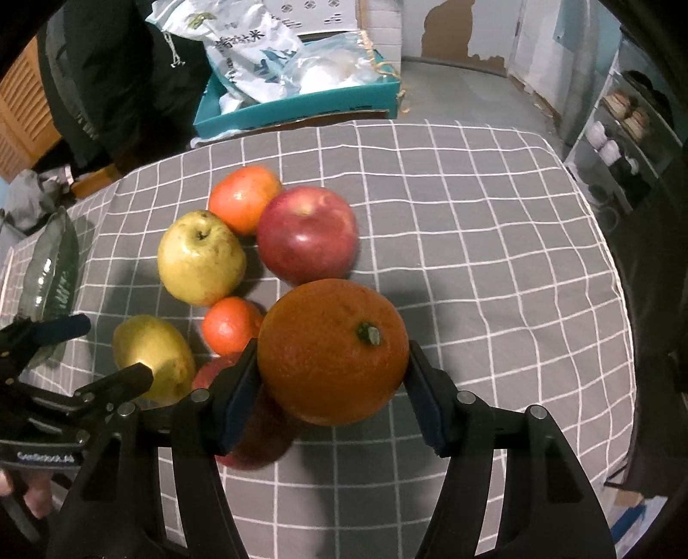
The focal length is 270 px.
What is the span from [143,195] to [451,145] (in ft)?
1.201

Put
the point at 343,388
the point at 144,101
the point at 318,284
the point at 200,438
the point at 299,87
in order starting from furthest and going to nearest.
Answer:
the point at 144,101 > the point at 299,87 > the point at 318,284 > the point at 343,388 > the point at 200,438

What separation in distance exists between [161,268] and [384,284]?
0.166 meters

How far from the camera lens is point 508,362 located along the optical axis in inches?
6.42

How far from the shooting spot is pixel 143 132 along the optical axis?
1.452ft

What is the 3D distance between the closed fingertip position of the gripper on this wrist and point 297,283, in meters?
0.060

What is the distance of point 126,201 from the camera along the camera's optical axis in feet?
0.838

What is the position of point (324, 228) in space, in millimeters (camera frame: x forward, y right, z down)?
(159, -5, -30)

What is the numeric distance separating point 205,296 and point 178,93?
0.557 metres

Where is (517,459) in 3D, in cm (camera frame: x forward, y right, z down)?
(5.0, 5.5, 5.4)

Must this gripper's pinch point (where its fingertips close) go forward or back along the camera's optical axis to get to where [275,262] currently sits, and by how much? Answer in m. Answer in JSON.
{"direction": "forward", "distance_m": 0.036}

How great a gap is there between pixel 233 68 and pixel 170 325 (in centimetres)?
45.8

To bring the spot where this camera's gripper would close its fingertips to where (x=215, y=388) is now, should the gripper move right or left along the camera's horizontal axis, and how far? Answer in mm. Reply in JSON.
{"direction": "left", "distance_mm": 40}

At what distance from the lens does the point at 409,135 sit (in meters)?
0.244

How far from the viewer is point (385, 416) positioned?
16.4 cm

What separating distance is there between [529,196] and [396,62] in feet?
3.102

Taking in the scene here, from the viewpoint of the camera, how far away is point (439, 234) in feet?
0.710

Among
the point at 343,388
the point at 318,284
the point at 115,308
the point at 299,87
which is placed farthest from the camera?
the point at 299,87

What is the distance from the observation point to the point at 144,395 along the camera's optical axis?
0.139 metres

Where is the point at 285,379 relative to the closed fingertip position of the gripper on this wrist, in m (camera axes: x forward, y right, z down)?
(-0.042, -0.018, -0.001)

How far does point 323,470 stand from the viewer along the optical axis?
14.5cm

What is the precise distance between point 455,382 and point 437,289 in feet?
0.243

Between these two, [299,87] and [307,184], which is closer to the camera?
[307,184]

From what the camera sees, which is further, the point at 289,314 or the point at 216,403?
the point at 289,314

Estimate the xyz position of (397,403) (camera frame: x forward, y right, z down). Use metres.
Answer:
(0.167, 0.045, 0.087)

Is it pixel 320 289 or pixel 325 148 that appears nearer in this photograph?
pixel 320 289

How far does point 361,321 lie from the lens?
0.299 ft
